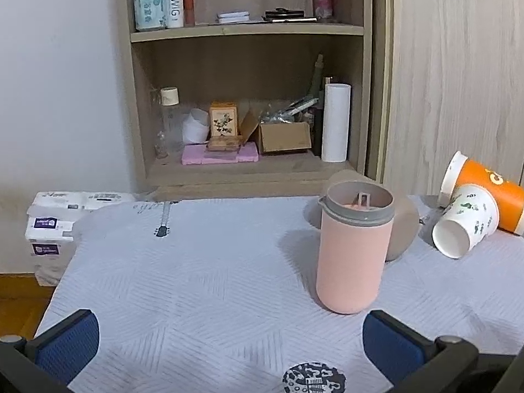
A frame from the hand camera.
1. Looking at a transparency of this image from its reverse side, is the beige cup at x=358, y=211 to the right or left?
left
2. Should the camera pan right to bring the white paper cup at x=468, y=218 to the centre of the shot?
yes
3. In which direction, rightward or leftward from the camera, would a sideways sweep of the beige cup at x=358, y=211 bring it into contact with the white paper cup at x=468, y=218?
rightward
